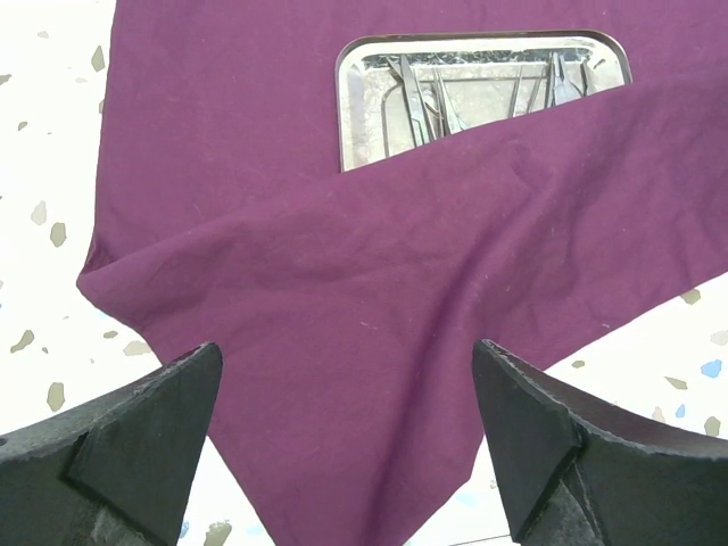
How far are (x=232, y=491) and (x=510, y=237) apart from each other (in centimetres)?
26.6

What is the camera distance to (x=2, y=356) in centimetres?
30.4

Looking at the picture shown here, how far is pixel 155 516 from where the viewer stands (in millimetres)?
99

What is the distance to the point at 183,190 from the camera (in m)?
0.337

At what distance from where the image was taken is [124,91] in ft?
1.162

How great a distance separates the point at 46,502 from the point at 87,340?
0.944 feet

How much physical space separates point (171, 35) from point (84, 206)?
0.160 meters

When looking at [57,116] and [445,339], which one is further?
[57,116]

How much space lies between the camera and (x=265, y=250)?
32.8 centimetres

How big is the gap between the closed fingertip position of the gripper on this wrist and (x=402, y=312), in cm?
17.8

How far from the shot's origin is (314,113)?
0.355 metres

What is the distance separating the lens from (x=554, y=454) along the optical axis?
0.086 metres

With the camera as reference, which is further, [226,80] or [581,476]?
[226,80]

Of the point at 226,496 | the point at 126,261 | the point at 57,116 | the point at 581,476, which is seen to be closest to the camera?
the point at 581,476

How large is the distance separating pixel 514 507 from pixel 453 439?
8.07 inches

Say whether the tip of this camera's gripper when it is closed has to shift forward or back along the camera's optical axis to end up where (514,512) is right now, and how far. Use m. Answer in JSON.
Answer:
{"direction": "back", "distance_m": 0.039}

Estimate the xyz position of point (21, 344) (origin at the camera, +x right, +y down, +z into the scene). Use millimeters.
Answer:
(-246, 47, 307)

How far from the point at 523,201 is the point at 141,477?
1.045ft

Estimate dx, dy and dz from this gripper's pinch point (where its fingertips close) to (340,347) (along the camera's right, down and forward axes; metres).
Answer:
(-0.014, 0.026, 0.168)

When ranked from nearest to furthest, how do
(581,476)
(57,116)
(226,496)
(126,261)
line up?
(581,476) → (226,496) → (126,261) → (57,116)

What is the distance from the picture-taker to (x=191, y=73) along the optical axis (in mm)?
360

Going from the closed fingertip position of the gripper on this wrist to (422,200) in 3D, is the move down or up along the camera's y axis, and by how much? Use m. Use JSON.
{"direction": "up", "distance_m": 0.082}

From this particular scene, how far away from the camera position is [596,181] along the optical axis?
13.87 inches

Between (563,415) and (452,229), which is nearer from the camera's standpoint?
(563,415)

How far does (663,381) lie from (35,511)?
37.2 cm

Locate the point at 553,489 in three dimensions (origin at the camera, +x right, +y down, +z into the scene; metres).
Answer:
(0.036, 0.042, 0.086)

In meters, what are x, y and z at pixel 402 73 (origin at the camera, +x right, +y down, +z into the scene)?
(0.025, -0.167, 0.363)
